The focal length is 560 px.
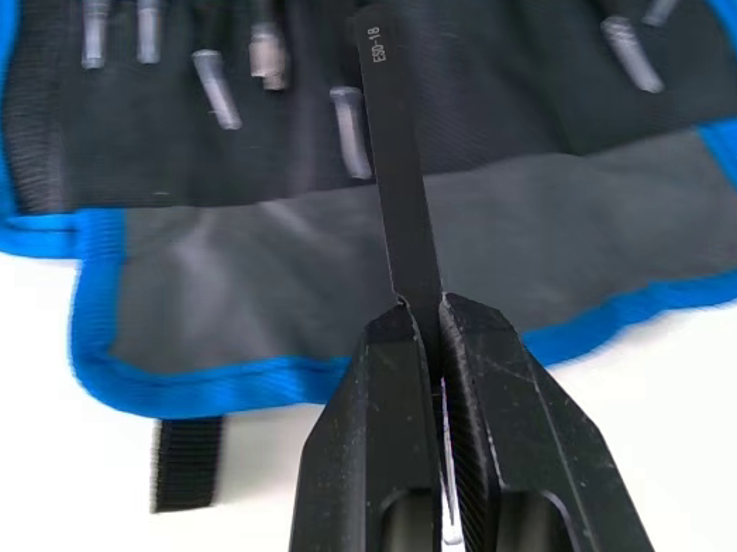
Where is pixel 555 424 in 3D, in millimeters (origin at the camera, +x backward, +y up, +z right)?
(-65, -17, 22)

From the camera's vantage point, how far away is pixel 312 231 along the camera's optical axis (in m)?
0.14

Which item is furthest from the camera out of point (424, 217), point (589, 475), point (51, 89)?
point (51, 89)

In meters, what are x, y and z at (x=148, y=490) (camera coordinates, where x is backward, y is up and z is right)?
(-0.128, -0.049, -0.050)

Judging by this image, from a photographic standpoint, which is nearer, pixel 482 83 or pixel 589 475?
pixel 589 475

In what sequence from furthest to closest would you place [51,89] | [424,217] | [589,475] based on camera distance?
[51,89]
[424,217]
[589,475]

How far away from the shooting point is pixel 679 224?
0.455 feet

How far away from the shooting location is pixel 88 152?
0.15 meters

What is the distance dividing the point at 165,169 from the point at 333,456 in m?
0.11

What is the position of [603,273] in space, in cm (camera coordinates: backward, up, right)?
(-13.6, 0.1, 5.8)

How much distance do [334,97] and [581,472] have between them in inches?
4.90

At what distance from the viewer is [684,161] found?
0.475 feet

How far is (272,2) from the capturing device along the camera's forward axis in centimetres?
16.6

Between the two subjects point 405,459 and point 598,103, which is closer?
point 405,459

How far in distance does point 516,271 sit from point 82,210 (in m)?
0.11

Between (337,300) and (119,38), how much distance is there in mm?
105

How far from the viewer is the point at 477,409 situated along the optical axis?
2.64 inches

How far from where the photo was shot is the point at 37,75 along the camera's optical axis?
0.518ft

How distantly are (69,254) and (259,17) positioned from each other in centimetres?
8.8

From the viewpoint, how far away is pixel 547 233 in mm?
139

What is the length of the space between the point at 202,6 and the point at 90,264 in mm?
86

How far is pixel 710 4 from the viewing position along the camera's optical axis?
158mm

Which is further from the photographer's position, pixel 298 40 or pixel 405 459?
pixel 298 40
